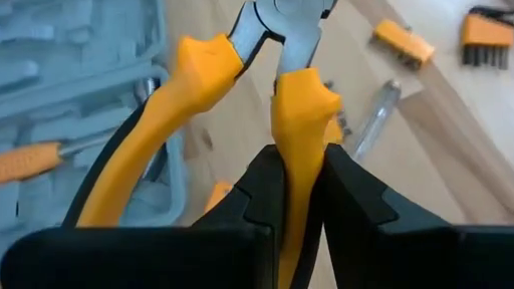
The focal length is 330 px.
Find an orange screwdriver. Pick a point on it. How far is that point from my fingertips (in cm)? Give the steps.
Where the fingertips would meet: at (310, 161), depth ≈ 10.9 cm
Orange screwdriver: at (29, 160), depth ≈ 23.5 cm
Ahead = object depth - fingertip depth = 23.5 - 10.9 = 12.6 cm
Right of the fingertips ≈ -19.1 cm
Down from the fingertips ≈ 2.1 cm
Total distance = √(ahead² + right² + down²) = √(12.6² + (-19.1)² + 2.1²) = 23.0 cm
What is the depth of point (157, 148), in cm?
9.6
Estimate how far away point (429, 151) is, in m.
0.23
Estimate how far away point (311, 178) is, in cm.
9.0
